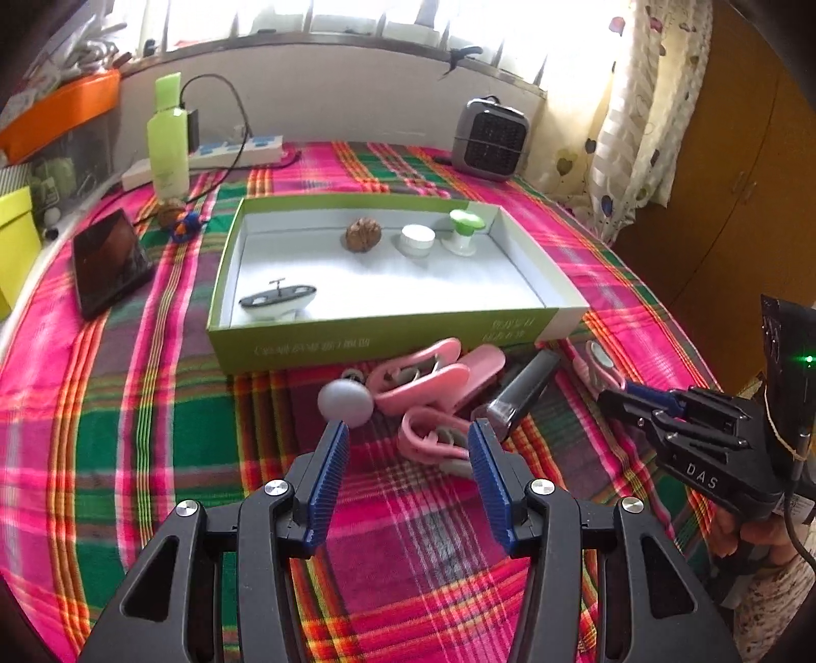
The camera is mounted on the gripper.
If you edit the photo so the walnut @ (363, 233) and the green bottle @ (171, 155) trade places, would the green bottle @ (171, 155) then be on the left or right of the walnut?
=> right
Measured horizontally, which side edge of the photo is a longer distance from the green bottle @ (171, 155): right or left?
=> right
